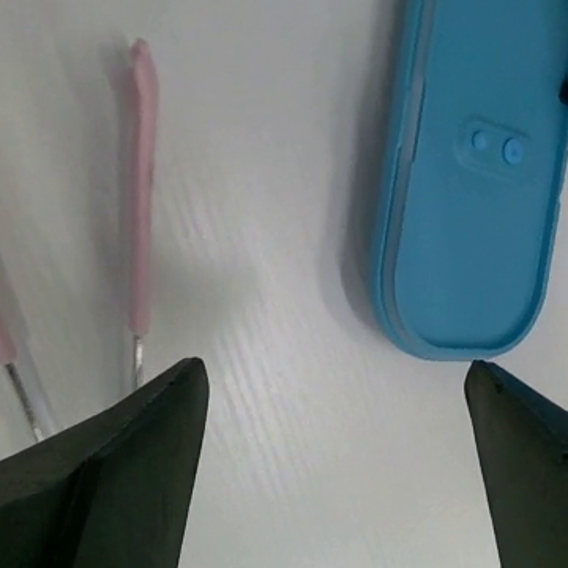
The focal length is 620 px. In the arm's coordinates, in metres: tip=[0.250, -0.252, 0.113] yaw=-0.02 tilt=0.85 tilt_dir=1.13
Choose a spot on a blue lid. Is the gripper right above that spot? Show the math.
Blue lid: at (496, 22)
Spot straight below the gripper: (231, 319)
Gap right in the picture ≈ 0.115 m
Gap up in the picture ≈ 0.126 m
Picture right, in the arm's axes = (cos(yaw), sin(yaw)) = (cos(-0.02), sin(-0.02)) = (1.000, -0.020)
Picture up, in the arm's axes = (-sin(yaw), cos(yaw)) = (0.020, 1.000)
Move = gap right × picture right + gap up × picture up = 0.115 × (1.000, -0.020) + 0.126 × (0.020, 1.000) = (0.118, 0.124) m
Target = tip + move = (0.250, -0.252) + (0.118, 0.124) = (0.368, -0.128) m
Distance to move = √(0.118² + 0.124²) = 0.171 m
Lined up (within 0.02 m)? 0.171 ≥ 0.02, so no
